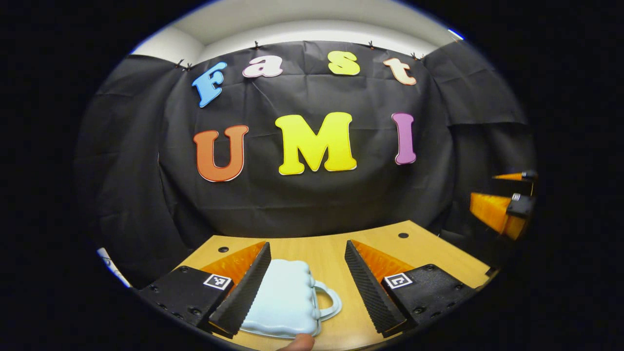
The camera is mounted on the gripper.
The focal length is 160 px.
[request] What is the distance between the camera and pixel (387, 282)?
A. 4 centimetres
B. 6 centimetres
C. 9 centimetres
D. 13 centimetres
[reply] B
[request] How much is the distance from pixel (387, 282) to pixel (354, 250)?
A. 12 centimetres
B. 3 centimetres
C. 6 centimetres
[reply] C
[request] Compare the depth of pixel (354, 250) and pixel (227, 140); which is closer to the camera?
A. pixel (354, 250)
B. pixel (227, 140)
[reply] A
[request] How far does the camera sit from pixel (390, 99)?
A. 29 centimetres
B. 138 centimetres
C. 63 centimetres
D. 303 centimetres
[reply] C
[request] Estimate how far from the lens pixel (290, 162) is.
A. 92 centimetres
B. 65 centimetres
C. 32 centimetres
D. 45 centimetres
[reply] B
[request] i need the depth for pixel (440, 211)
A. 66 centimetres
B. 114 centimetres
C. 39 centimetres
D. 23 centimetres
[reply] A
